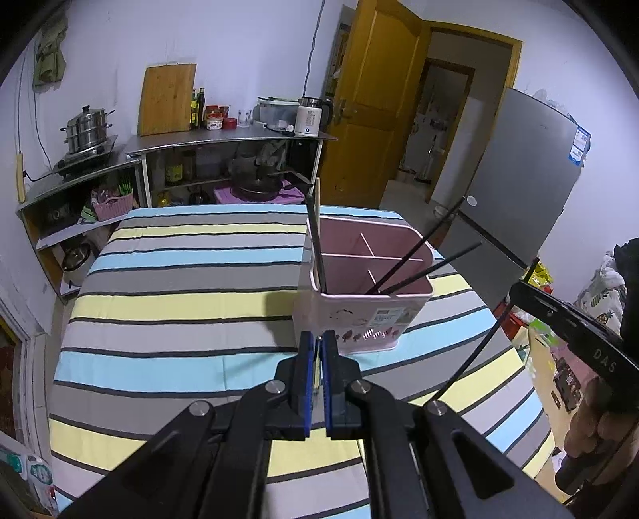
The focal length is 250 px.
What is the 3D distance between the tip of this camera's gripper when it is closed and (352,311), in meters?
0.125

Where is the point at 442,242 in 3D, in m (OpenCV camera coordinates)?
(0.713, -0.179, 1.248)

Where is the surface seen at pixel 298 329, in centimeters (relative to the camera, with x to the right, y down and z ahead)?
(-2.2, 6.9, 30.2)

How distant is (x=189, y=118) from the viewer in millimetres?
1069

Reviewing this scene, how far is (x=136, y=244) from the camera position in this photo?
14.59 inches

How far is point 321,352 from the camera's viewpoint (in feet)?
0.363

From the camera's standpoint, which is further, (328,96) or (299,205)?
(328,96)

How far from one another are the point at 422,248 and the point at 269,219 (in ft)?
1.122

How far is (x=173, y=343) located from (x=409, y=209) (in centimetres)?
273.5

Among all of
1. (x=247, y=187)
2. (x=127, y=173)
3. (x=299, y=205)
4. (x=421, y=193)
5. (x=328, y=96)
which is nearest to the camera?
(x=299, y=205)

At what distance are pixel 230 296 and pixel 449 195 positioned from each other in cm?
311.1

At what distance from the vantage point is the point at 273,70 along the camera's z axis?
1187 mm

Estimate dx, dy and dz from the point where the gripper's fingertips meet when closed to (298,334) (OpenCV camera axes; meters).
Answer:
(-0.022, 0.040, 0.170)

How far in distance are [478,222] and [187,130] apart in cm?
167.0

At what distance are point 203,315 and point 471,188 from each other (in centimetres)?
127.3

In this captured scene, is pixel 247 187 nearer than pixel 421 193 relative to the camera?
Yes

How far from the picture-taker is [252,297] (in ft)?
1.123

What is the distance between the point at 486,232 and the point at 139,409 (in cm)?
138.0

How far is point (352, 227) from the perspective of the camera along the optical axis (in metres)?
0.289

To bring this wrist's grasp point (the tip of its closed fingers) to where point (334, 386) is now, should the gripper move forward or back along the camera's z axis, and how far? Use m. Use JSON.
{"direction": "back", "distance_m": 0.049}

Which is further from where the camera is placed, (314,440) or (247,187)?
(247,187)

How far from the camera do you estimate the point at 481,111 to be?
185.3 cm

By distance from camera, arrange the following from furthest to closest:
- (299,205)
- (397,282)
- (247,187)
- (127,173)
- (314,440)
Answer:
1. (247,187)
2. (127,173)
3. (299,205)
4. (397,282)
5. (314,440)

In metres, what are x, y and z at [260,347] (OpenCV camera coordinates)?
(-0.068, 0.089, 0.288)

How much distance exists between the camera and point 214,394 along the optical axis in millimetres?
229

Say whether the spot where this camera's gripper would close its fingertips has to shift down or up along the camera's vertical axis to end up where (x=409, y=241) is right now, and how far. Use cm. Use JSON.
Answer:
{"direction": "up", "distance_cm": 7.8}

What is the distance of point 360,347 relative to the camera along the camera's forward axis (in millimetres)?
306
